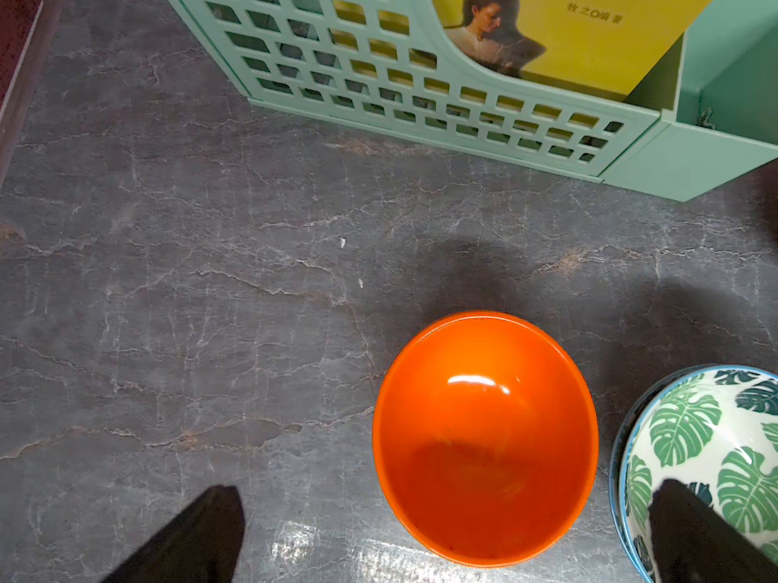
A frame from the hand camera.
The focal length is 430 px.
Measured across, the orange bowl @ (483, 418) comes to 11.1 centimetres.
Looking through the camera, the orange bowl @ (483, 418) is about 25.2 centimetres away.
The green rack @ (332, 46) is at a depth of 22.0 centimetres.
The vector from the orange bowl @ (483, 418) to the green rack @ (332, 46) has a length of 21.0 centimetres.
